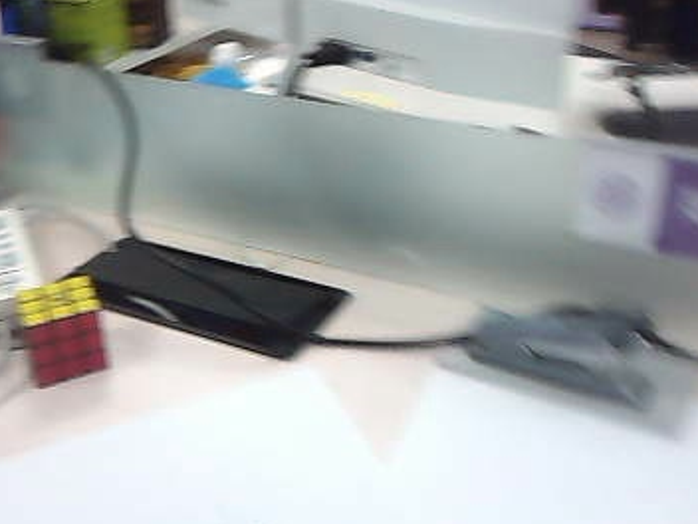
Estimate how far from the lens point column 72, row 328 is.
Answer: 695 millimetres
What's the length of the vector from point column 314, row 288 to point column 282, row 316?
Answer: 54 millimetres
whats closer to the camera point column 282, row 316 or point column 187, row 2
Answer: point column 282, row 316
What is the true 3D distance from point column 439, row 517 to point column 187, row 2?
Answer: 735 millimetres
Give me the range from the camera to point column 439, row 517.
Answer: 584 millimetres
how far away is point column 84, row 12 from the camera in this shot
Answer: 1121 millimetres
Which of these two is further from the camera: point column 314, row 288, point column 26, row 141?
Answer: point column 26, row 141
